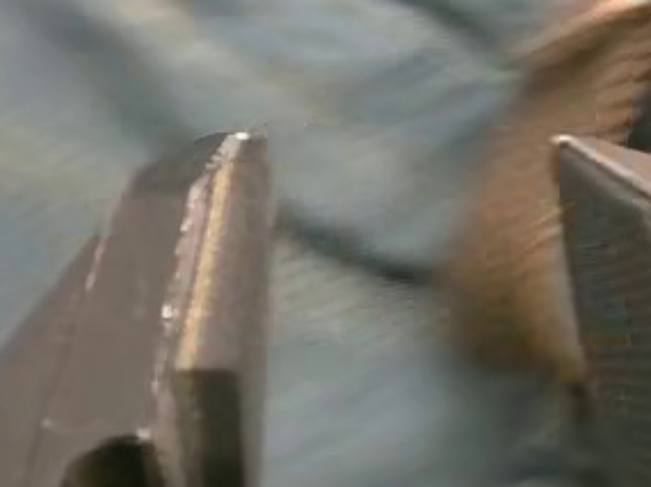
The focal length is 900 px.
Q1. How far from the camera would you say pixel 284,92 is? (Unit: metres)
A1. It's 0.189 m away.

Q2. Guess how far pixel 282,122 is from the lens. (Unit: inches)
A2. Its depth is about 7.2 in.

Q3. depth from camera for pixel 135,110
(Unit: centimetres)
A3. Roughly 17.8 cm.

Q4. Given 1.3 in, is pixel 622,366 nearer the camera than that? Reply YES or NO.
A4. NO

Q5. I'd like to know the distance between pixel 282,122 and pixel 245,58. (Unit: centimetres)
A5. It's about 1.9 cm.

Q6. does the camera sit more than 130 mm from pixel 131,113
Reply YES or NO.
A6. YES

